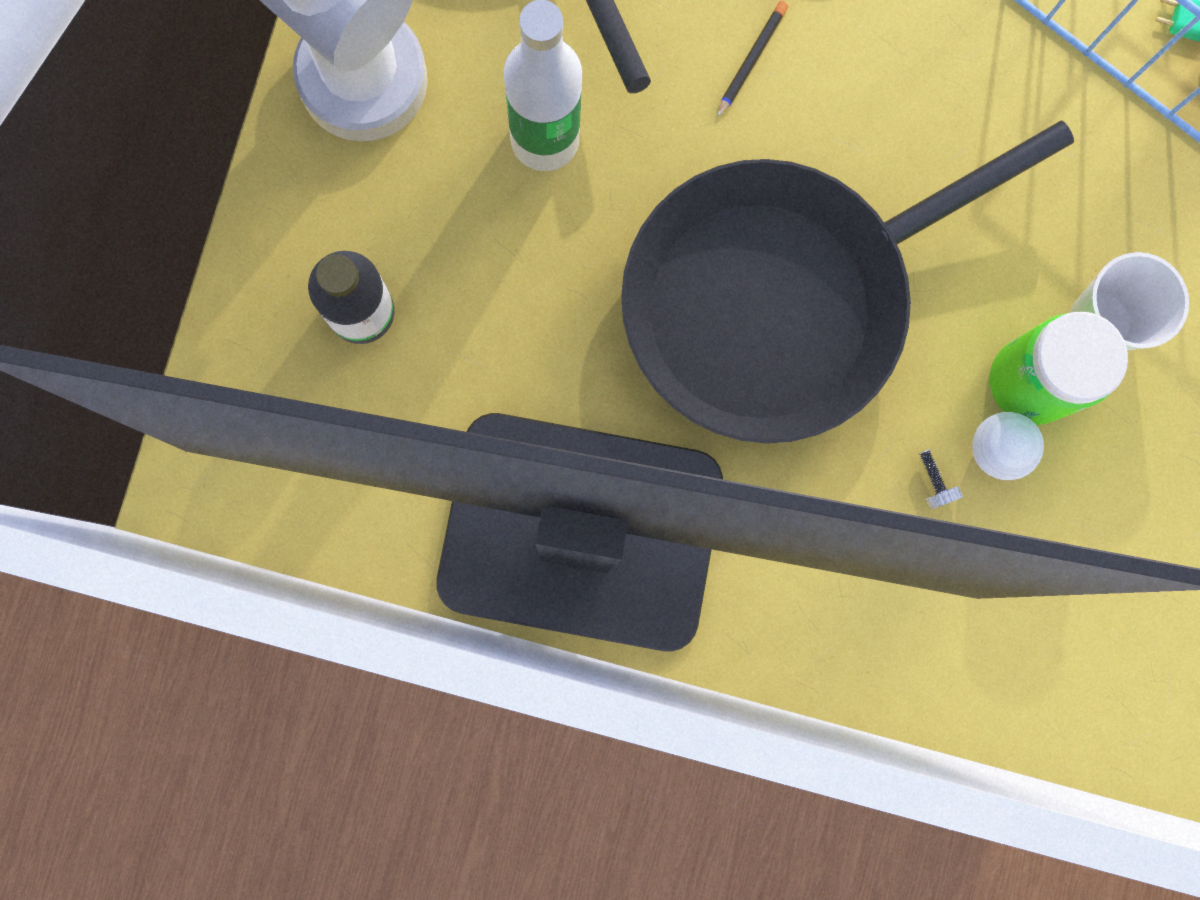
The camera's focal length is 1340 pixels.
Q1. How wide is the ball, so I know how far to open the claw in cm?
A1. 5.6

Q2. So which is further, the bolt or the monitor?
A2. bolt

